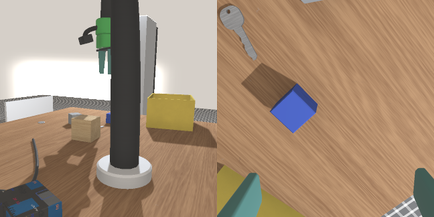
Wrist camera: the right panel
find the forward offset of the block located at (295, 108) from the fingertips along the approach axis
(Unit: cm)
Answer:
Approx. 12.4 cm
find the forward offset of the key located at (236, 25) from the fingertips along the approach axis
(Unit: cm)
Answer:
Approx. 15.4 cm
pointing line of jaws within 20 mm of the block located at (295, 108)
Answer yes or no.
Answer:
No
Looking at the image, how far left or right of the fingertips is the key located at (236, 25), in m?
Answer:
0.095 m to the left
